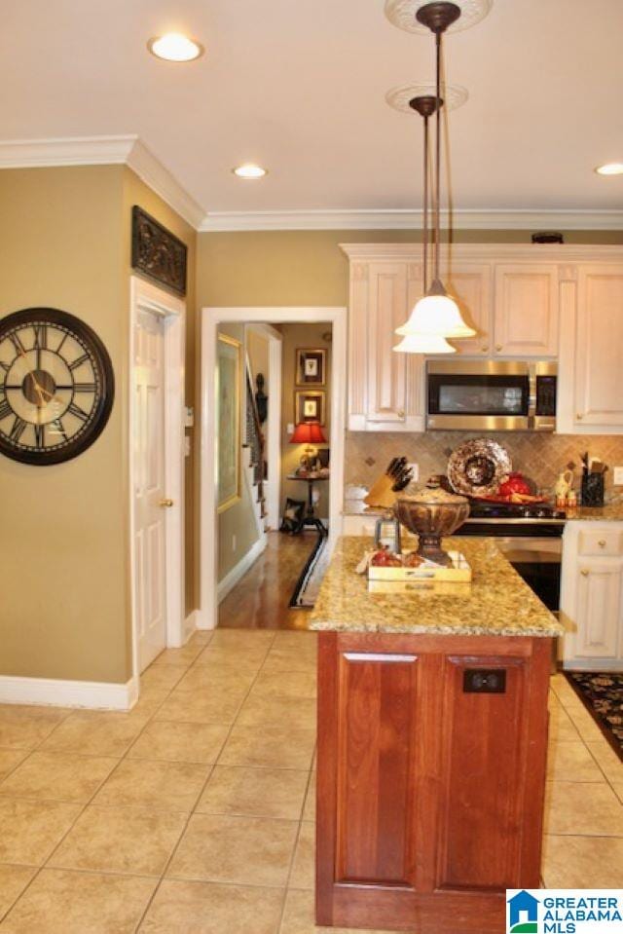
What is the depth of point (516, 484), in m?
4.504
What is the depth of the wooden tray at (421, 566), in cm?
232.6
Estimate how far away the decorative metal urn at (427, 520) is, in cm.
238.3
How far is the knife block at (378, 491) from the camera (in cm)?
350.1
